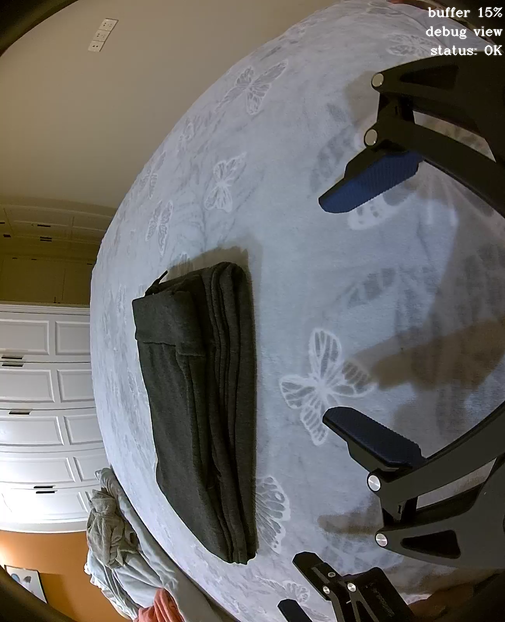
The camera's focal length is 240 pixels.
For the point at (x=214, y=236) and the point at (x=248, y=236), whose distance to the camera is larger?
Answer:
the point at (x=214, y=236)
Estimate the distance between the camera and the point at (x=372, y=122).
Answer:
10.5 centimetres
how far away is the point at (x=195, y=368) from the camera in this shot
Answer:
17.3 centimetres
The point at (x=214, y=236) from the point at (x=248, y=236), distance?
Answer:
5.0 centimetres
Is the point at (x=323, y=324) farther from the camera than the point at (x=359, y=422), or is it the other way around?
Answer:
the point at (x=323, y=324)
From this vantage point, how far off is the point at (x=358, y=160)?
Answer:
7.0 centimetres
